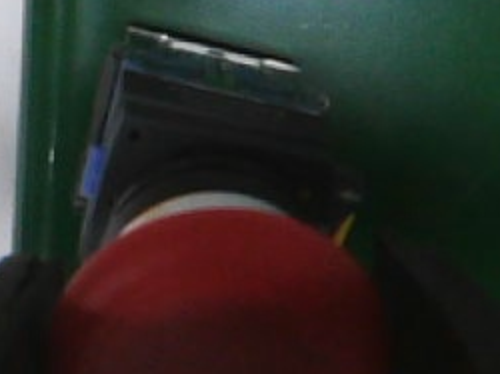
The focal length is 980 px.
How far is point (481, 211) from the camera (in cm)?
18.7
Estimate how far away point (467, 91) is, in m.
0.18
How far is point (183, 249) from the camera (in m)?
0.11
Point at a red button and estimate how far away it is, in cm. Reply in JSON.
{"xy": [219, 337], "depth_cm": 10.9}
